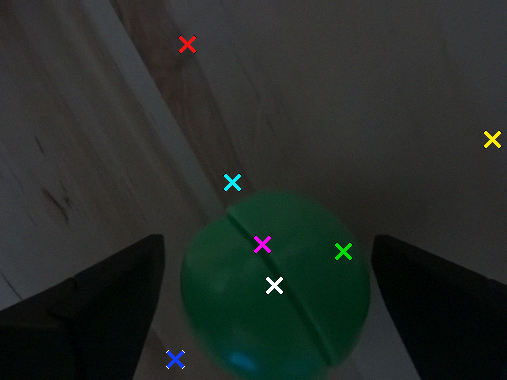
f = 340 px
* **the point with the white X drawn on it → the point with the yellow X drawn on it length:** 9.8 cm.
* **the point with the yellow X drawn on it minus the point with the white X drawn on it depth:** 4.1 cm.
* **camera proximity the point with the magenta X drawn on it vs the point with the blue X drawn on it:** The point with the magenta X drawn on it.
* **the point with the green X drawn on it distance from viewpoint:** 8.8 cm.
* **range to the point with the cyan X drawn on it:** 12.1 cm.
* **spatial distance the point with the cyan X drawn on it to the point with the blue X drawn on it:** 7.1 cm.
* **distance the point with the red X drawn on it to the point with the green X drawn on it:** 8.4 cm.
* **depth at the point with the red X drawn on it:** 11.6 cm.
